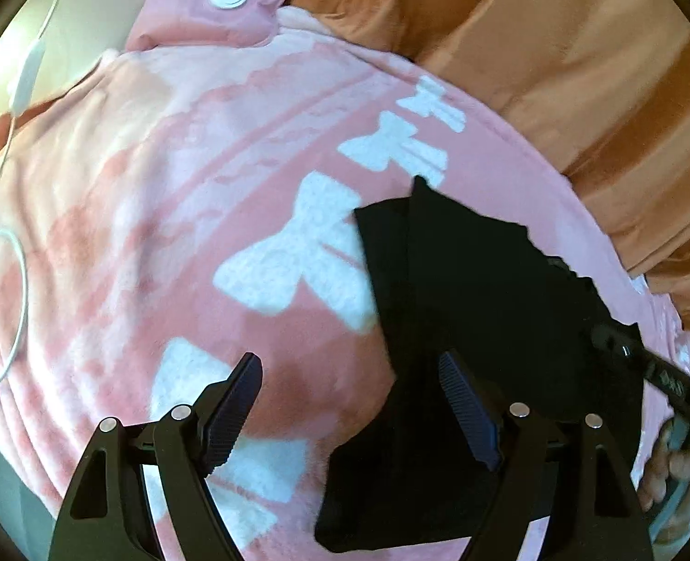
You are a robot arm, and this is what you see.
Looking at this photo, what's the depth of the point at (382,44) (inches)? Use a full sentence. The point at (382,44) has a depth from the camera of 11.7 inches.
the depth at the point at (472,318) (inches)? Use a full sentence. The z-distance from the camera to the point at (472,318) is 7.1 inches.
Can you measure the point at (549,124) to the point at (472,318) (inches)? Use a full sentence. As the crow flies, the point at (549,124) to the point at (472,318) is 15.1 inches.
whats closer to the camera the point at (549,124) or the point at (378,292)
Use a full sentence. Between the point at (549,124) and the point at (378,292), the one more in the foreground is the point at (378,292).
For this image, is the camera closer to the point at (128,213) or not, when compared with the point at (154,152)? Yes
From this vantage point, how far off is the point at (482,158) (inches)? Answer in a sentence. The distance between the camera and the point at (482,158) comes out to 12.5 inches.
